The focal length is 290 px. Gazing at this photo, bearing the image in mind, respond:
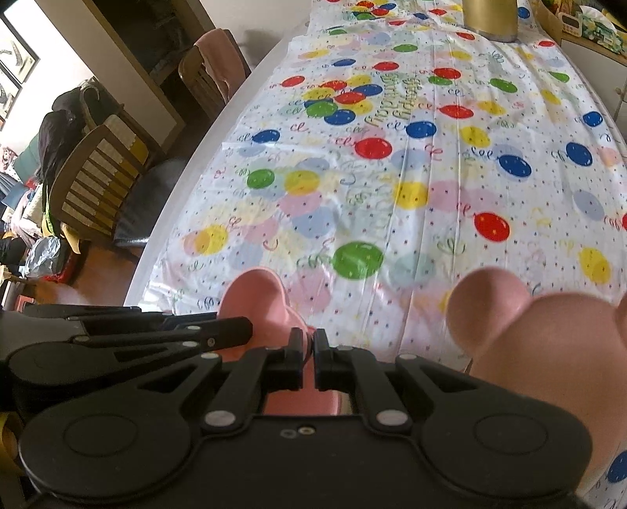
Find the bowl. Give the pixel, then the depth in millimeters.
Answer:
(258, 297), 178 millimeters

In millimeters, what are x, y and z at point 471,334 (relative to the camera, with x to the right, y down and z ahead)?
(126, 52, 195)

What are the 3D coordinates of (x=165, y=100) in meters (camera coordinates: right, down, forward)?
(-1.136, -1.329, 1.851)

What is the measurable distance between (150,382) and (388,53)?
648 millimetres

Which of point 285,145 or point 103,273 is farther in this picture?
point 103,273

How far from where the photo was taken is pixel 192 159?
487 millimetres

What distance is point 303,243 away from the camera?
33.2 cm

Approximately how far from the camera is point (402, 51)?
0.46 meters

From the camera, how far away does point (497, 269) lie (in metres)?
0.20

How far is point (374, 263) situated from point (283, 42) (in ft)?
2.37

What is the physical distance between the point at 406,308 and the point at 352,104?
1.108 feet

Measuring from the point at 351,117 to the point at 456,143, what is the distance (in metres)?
0.16

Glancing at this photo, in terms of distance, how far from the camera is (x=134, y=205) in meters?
1.06

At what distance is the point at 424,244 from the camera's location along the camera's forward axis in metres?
0.28

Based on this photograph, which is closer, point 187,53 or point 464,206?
point 464,206

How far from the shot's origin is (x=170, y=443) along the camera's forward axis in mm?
45

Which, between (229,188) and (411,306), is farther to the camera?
(229,188)

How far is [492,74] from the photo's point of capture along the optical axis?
36.2 cm
